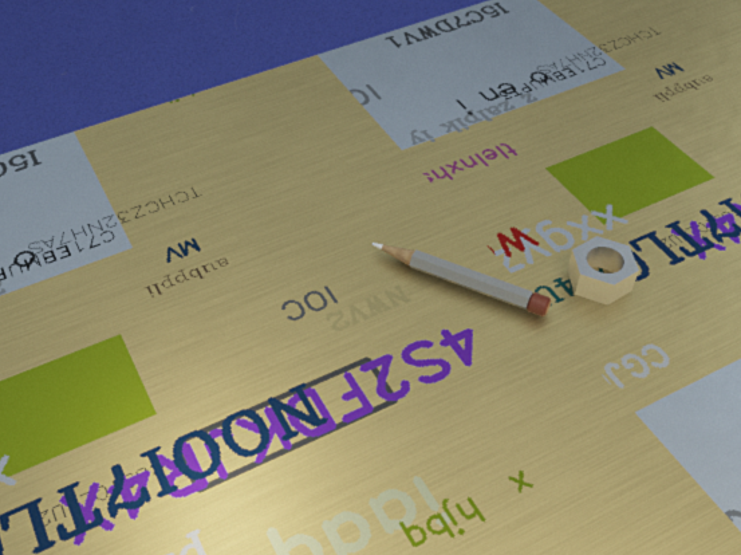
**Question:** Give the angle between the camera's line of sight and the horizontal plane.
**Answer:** 48°.

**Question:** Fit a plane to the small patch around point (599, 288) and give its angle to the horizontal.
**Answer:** 89°.

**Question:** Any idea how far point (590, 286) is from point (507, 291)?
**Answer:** 0.036 metres.

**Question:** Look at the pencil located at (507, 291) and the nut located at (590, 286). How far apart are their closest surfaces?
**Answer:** 0.014 metres.

